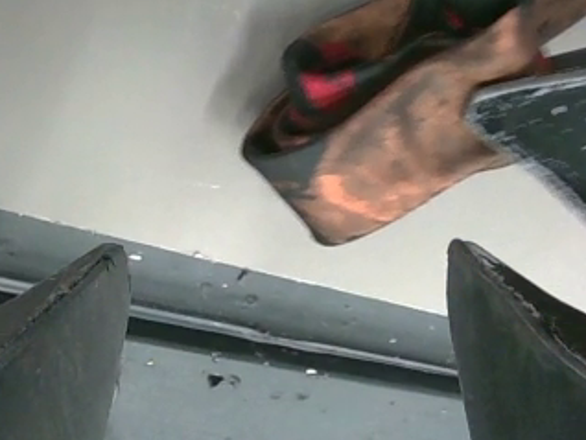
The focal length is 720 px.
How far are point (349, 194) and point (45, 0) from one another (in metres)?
0.10

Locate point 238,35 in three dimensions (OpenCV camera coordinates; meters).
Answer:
(-0.017, -0.056, 0.216)

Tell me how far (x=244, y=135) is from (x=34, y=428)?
150mm

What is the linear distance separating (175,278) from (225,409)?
2.42 inches

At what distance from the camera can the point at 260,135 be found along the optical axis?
223 mm

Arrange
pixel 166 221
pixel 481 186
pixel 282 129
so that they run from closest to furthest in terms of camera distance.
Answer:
pixel 282 129
pixel 166 221
pixel 481 186

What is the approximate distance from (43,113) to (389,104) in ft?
0.33

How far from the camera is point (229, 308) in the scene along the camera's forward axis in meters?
0.29

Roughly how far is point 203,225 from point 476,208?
0.11 meters

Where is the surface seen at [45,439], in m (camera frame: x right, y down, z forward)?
(-0.034, 0.030, 0.101)

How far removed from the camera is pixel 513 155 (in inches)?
7.70

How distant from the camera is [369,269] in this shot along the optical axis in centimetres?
28.4

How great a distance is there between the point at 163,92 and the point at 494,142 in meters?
0.10

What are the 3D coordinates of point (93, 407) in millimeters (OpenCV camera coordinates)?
(-34, 32, 125)

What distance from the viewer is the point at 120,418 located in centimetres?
28.2

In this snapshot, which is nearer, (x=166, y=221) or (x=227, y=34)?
(x=227, y=34)

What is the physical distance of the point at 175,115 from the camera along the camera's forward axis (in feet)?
0.73

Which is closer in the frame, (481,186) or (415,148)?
(415,148)

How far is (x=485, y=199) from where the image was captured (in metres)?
0.28

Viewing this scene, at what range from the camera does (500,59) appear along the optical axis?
0.19m

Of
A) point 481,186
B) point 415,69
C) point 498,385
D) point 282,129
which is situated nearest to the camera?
point 498,385

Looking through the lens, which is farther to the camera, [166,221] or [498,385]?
[166,221]

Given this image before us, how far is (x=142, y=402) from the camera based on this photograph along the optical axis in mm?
282
